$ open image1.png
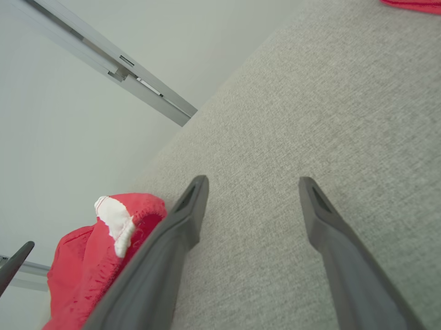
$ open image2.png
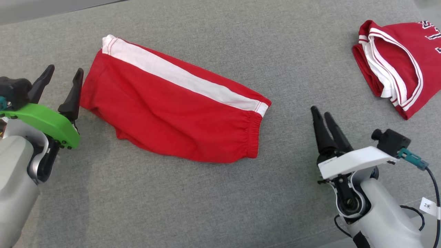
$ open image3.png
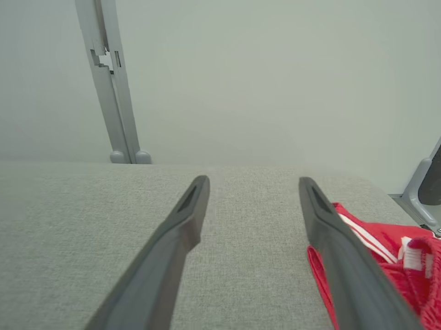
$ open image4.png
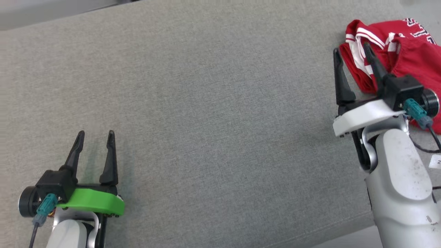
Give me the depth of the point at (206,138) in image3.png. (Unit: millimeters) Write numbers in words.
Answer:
Six hundred fifty-six millimetres
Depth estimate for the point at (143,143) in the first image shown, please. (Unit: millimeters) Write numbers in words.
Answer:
Seven hundred thirty-eight millimetres
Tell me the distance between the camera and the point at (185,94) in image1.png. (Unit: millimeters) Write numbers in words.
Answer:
Six hundred fifty-three millimetres
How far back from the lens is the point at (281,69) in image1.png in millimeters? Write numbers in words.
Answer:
Two hundred twelve millimetres
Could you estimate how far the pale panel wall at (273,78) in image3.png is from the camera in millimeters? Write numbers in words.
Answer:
Five hundred sixty-eight millimetres
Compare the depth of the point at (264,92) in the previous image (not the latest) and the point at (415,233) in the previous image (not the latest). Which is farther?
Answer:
The point at (264,92) in the previous image (not the latest)
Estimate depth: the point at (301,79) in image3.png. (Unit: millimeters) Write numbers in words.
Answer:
Five hundred sixty-eight millimetres
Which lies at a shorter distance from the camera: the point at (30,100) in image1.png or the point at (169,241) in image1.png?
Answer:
The point at (169,241) in image1.png
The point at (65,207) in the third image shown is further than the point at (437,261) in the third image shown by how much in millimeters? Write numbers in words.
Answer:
One hundred forty-two millimetres
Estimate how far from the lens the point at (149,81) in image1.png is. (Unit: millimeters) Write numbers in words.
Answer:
Six hundred twenty millimetres
